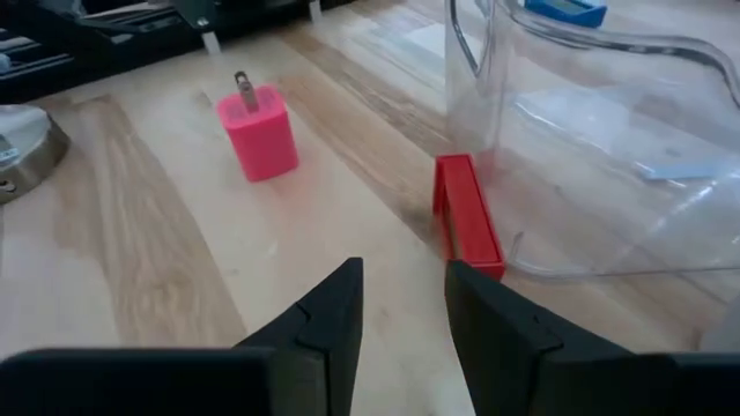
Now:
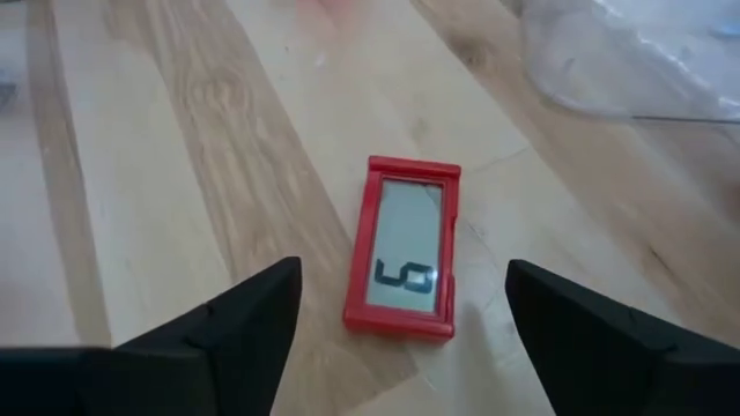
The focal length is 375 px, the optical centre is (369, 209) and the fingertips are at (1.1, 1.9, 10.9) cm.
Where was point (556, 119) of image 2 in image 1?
[522, 289]
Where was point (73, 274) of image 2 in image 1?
out of view
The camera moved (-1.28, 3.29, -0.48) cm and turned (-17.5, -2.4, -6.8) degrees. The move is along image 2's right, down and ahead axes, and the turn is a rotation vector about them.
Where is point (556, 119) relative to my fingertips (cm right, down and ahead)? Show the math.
Match in image 1: (522, 289)
Lens distortion: small
With the camera's turn undone = (522, 289) rotated by (17.5, 2.4, 6.8) degrees = (533, 192)
Parallax in y = 192 - 119 = 73 px
Pixels from centre = 192 - 209 = -17 px
Depth = (focal length × move down - pixels from centre × move ahead) / parallax = (375 × 3.29 - (-17) × (-0.48)) / 73 = (1233.75 - 8.16) / 73 = 1225.59 / 73 = 16.8 cm
Right of the camera = (x - centre x) × depth / focal length = (556 - 369) × 16.8 / 375 = 8.4 cm
Down from the camera = (y - centre y) × depth / focal length = (119 - 209) × 16.8 / 375 = -4.0 cm
From the fingertips = (right, down, depth) - fingertips = (8.4, -4.0, 16.8) - (1.1, 1.9, 10.9) = (7.3, -5.9, 5.9) cm
Between the fingers? no
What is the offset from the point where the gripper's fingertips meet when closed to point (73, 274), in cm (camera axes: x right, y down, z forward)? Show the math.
Match in image 1: out of view, so can't triangulate
Estimated depth ≈ 14.1 cm
Right of the camera ≈ -11.3 cm
Down from the camera ≈ 2.5 cm
From the fingertips = (right, down, depth) - fingertips = (-11.3, 2.5, 14.1) - (1.1, 1.9, 10.9) = (-12.4, 0.6, 3.2) cm
Between the fingers? no
